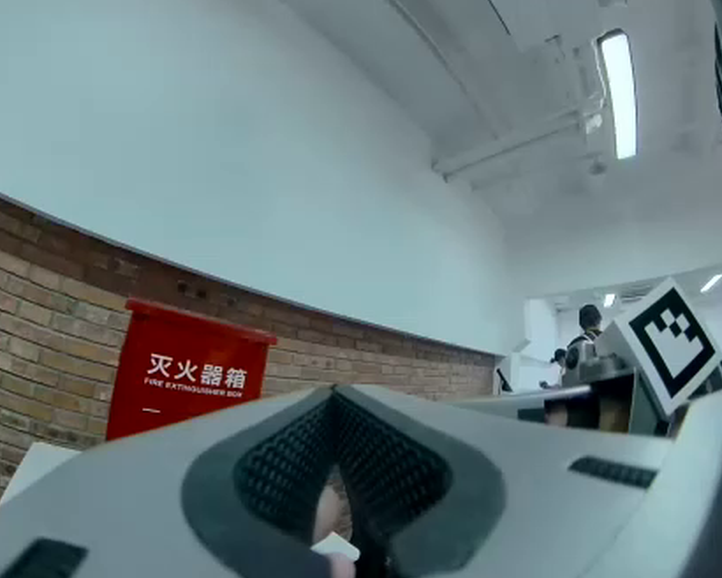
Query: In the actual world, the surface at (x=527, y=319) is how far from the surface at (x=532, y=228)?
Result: 119 cm
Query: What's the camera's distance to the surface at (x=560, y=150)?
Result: 213 cm
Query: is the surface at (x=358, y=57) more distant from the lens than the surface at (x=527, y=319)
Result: no
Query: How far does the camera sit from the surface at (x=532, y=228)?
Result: 319 cm
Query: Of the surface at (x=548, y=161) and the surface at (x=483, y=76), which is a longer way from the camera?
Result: the surface at (x=548, y=161)
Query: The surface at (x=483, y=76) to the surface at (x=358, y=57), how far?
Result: 101 cm
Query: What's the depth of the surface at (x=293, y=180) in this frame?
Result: 105 cm
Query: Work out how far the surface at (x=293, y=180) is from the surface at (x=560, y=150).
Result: 269 cm
